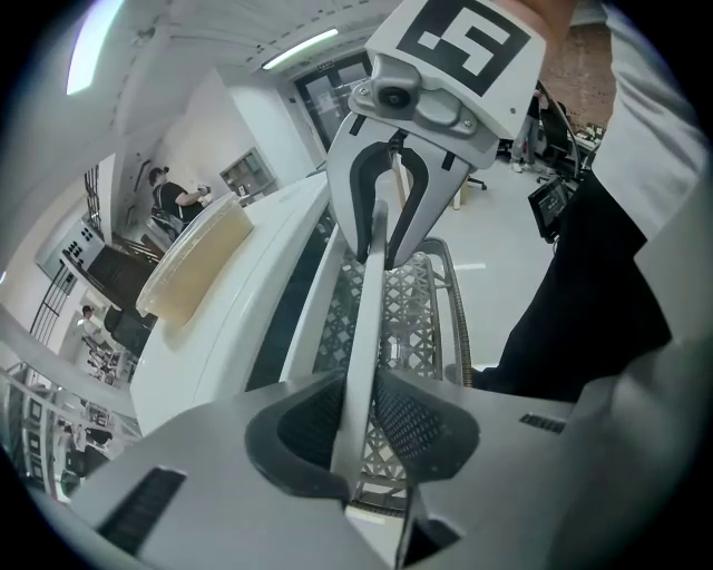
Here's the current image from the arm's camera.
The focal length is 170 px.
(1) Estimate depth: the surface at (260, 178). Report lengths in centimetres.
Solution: 223.6 cm
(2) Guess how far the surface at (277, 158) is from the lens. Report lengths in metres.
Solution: 2.262 m
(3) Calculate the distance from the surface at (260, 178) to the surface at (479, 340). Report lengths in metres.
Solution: 3.397 m
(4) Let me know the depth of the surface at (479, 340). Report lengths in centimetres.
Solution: 80.8 cm
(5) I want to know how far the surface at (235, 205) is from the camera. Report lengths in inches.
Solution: 6.4 in
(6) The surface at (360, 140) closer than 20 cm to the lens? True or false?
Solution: true
